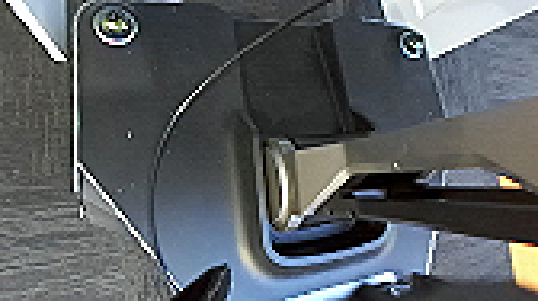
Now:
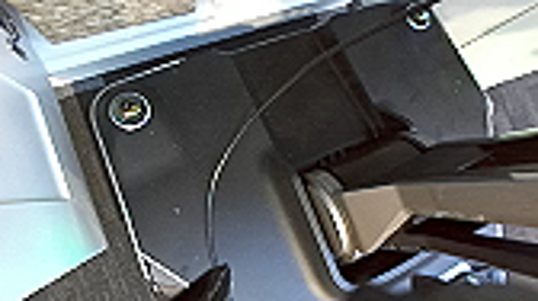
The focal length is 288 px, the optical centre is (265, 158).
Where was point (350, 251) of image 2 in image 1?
[287, 216]
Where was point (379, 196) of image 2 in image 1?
[326, 154]
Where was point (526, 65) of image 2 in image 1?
hidden
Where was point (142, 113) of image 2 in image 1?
[126, 31]
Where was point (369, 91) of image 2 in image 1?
[349, 92]
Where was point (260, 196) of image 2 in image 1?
[217, 150]
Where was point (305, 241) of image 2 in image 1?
[247, 203]
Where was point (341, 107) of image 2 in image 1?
[319, 100]
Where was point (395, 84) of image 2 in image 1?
[374, 95]
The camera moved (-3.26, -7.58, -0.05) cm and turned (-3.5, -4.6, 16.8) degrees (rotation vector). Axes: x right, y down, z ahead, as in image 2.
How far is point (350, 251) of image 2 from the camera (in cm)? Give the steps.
In image 1: (287, 216)
Lens distortion: small
Without the rotation = (287, 216) rotated by (3.5, 4.6, -16.8) degrees = (323, 187)
Shift in y = 187 - 251 = -64 px
Pixels from centre = 187 - 158 = 29 px
Depth = (focal length · move down - pixels from centre · move ahead) / shift = (288 · (-7.58) - 29 · (-0.05)) / (-64) = (-2183.04 - (-1.45)) / (-64) = -2181.59 / (-64) = 34.1 cm
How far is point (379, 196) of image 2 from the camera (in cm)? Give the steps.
In image 1: (326, 154)
Lens distortion: small
Without the rotation = (326, 154) rotated by (3.5, 4.6, -16.8) degrees = (344, 115)
Shift in y = 115 - 196 = -81 px
Pixels from centre = 115 - 158 = -43 px
Depth = (focal length · move down - pixels from centre · move ahead) / shift = (288 · (-7.58) - (-43) · (-0.05)) / (-81) = (-2183.04 - 2.15) / (-81) = -2185.19 / (-81) = 27.0 cm
